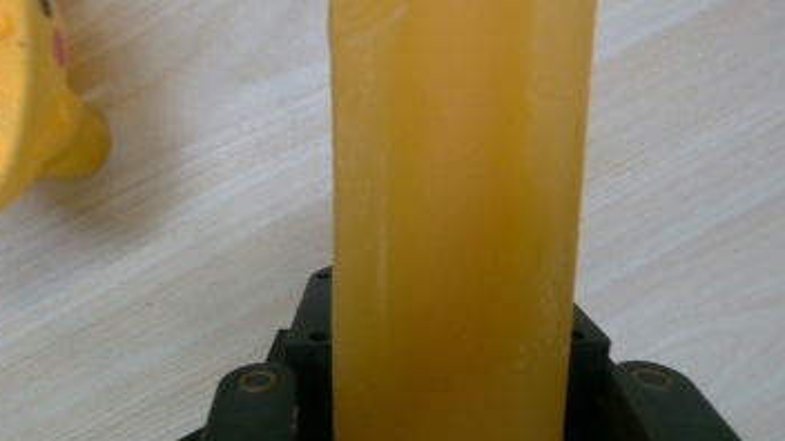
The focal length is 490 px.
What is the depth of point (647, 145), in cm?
19.8
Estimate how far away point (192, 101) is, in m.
0.178
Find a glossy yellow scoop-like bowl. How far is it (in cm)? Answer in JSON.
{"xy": [5, 130], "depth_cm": 11.7}
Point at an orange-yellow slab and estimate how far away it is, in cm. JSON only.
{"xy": [462, 72], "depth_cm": 5.7}
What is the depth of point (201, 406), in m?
0.184
